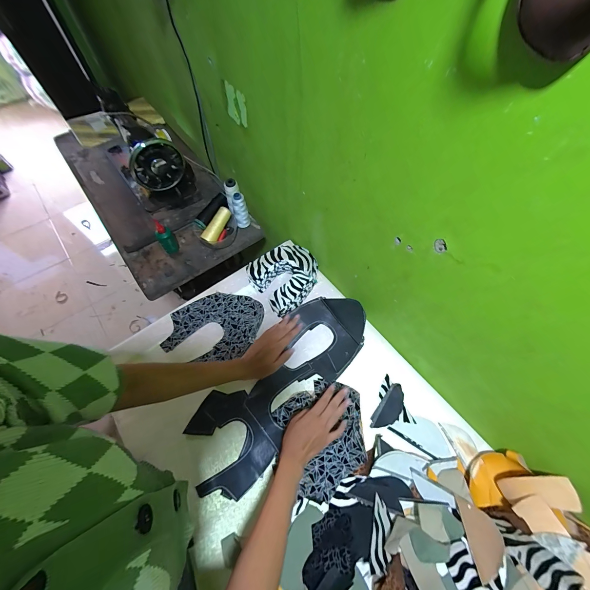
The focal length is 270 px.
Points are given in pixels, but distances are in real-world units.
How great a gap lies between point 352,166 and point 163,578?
1.819ft

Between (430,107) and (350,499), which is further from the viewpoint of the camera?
(350,499)

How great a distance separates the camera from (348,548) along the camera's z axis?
1.543 ft

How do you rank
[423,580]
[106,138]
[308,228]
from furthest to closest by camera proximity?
1. [106,138]
2. [308,228]
3. [423,580]

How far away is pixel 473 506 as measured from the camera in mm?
482

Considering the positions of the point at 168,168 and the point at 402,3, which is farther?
the point at 168,168

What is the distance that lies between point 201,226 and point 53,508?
676 mm

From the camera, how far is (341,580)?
1.472 ft

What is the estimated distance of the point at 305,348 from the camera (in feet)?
2.204

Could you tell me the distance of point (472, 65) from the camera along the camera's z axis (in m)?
0.250

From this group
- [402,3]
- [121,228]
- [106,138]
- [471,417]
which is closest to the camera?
[402,3]

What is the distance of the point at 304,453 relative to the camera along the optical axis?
0.485 metres

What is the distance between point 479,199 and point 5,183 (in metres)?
2.529

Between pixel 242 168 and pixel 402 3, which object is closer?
pixel 402 3

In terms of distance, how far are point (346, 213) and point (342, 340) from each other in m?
0.292

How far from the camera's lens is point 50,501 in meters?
0.197

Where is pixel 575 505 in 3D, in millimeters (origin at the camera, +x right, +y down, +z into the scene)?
(446, 335, 431)

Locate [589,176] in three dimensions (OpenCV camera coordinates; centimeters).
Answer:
(25.1, -10.1, 23.1)

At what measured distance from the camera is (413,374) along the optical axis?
64.1 centimetres

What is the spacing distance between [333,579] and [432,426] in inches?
12.90

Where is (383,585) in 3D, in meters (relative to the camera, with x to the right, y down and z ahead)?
(0.142, 0.467, 0.435)

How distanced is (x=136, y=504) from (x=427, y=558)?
47.6cm

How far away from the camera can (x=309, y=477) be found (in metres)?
0.536
